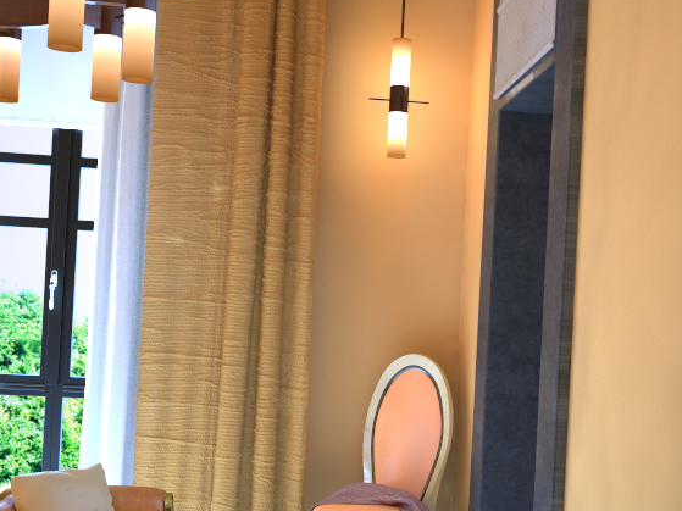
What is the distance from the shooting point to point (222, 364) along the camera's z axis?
482 centimetres

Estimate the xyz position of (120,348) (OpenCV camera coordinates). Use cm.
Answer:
(-97, 41, 482)

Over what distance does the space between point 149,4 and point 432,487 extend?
2.50 metres

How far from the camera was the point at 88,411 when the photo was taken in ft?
16.0

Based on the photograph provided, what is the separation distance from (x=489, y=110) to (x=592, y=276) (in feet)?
5.26

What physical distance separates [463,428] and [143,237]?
1693 millimetres

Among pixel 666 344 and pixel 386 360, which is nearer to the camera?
pixel 666 344

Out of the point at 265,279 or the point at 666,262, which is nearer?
the point at 666,262

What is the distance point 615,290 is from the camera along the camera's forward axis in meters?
2.85

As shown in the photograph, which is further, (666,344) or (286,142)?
(286,142)

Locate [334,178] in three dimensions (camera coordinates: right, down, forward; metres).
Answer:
(-0.03, -0.36, 5.09)

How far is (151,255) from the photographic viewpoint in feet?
16.0

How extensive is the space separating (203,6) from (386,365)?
1.83m

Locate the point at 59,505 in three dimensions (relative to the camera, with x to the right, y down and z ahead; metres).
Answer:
(-1.00, 0.89, 3.86)

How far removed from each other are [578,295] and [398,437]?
5.94 feet

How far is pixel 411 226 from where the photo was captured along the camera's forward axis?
16.7 ft

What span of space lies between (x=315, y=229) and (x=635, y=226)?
2346 millimetres

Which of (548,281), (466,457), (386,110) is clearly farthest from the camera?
(386,110)

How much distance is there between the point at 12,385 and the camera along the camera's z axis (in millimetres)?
5191

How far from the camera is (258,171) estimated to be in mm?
4851

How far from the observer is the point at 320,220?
5.08 meters

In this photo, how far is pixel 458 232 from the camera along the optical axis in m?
5.12

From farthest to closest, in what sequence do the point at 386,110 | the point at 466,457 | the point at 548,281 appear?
the point at 386,110 → the point at 466,457 → the point at 548,281
